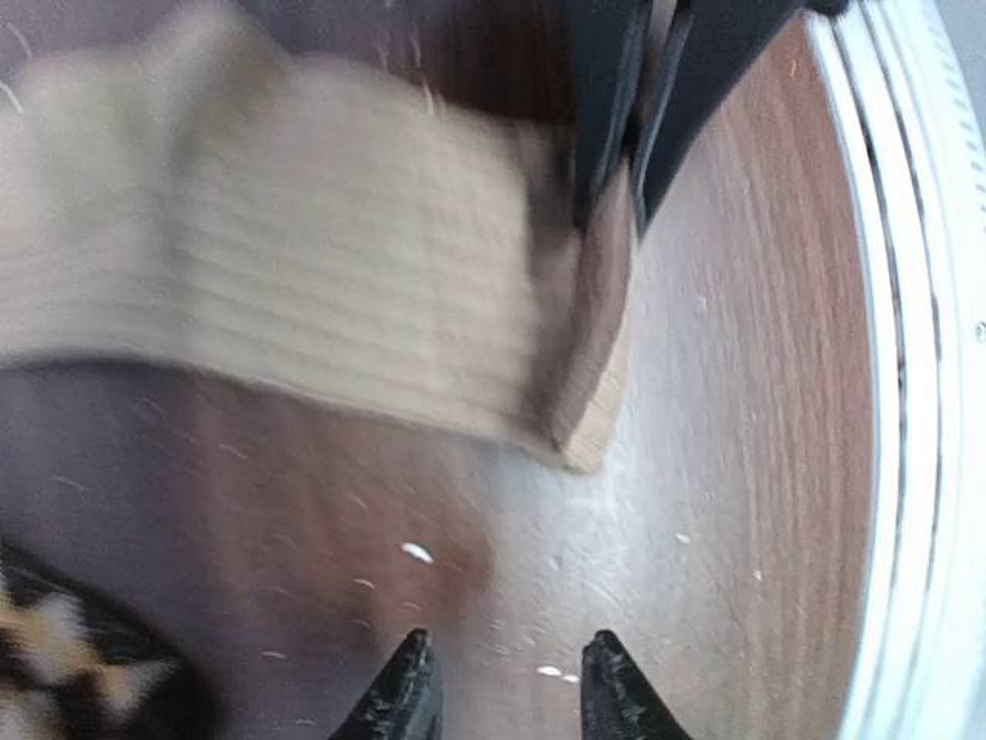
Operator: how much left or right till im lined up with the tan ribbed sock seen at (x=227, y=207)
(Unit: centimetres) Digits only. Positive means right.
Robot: -7.0
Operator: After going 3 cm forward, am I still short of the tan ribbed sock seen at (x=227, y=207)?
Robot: Yep
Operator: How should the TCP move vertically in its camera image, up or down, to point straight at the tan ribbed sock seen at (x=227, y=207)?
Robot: up
